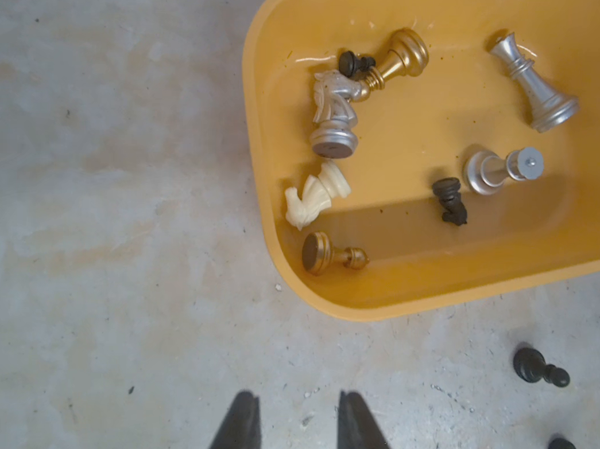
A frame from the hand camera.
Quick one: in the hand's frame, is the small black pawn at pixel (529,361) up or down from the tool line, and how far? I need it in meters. It's 0.124m down.
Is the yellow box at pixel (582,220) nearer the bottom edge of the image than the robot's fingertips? No.
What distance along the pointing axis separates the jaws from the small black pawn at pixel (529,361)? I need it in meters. About 0.114m.
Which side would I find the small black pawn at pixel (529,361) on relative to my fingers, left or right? Going by the photo, right.
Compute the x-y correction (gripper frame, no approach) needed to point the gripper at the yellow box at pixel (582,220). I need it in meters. Move 0.198m right and 0.049m down.
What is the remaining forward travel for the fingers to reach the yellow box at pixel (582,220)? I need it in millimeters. 156mm ahead.
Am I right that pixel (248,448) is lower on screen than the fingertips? Yes.
